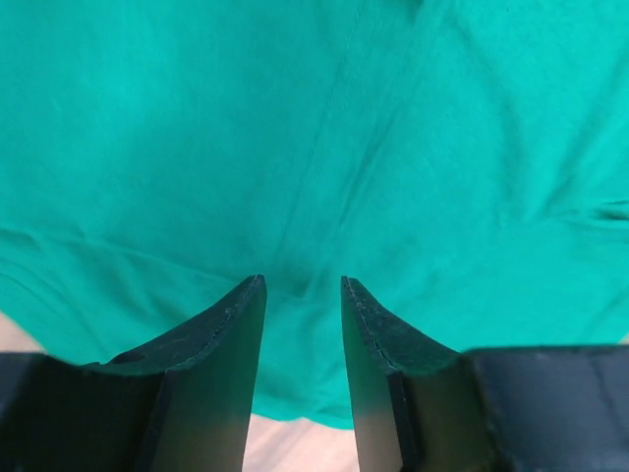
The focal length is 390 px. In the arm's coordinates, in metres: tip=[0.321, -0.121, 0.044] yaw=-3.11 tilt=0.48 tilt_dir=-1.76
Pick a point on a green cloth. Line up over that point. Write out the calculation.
Green cloth: at (428, 149)
Spot straight below the gripper: (297, 254)
Gap right in the image ≈ 0.057 m
Gap up in the image ≈ 0.044 m
Image right, in the arm's axes = (cos(yaw), sin(yaw)) = (cos(-3.11), sin(-3.11)) = (-1.000, -0.032)
Image up, in the arm's axes = (-sin(yaw), cos(yaw)) = (0.032, -1.000)
Move = gap right × image right + gap up × image up = 0.057 × (-1.000, -0.032) + 0.044 × (0.032, -1.000) = (-0.056, -0.046) m
New position = tip + move = (0.321, -0.121) + (-0.056, -0.046) = (0.265, -0.167) m
Distance to move = √((-0.056)² + (-0.046)²) = 0.072 m
Lined up already (within 0.02 m)? 0.072 ≥ 0.02, so no
